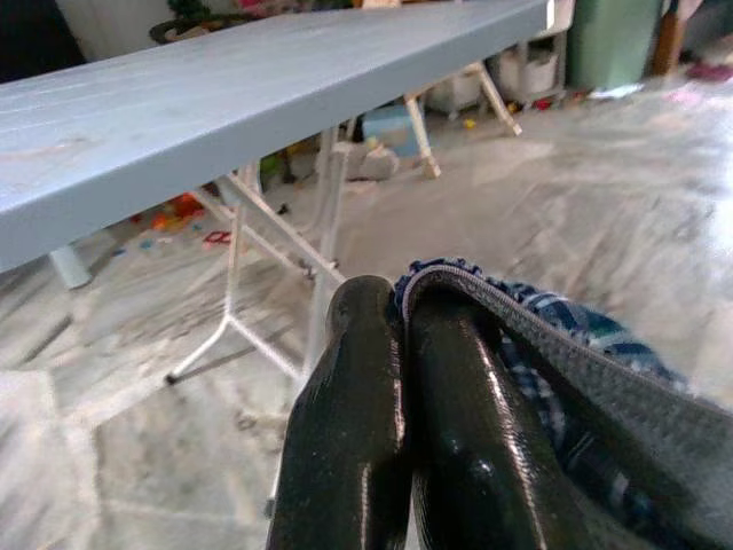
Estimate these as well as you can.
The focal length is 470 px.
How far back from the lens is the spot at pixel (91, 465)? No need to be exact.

Approx. 1023 millimeters

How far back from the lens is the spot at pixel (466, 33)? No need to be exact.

Approx. 616 millimeters

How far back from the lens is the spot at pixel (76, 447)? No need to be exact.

Approx. 1067 millimeters

